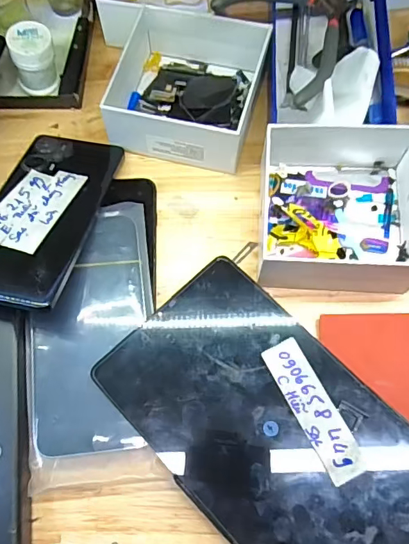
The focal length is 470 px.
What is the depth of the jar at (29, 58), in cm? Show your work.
Endpoints: (25, 21), (40, 96)
True size ≈ 6.2 cm
Size in the image = √((40 − 25)² + (96 − 21)²) = 76 px
Distance = focal length × true size / size in the image = 470 × 6.2 / 76 = 38.3 cm
